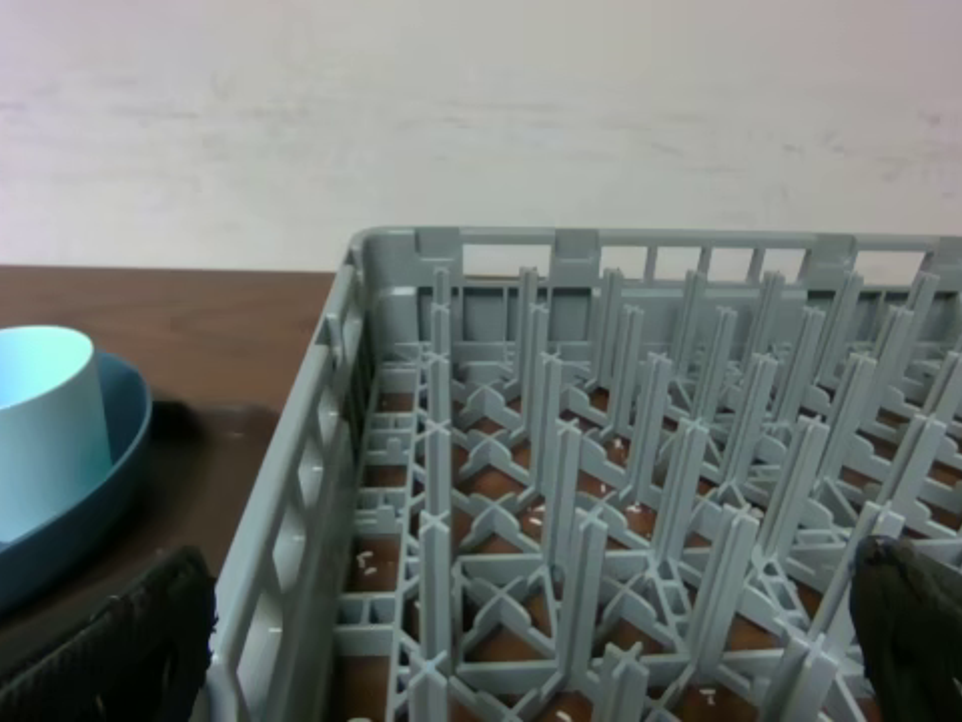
If the light blue cup were slid sideways to the nearer side edge of the photo, which edge would it reach, right or left?
left

When packing items in order from the camera's right side to its left side, would the gripper be packed after the light blue cup?
no

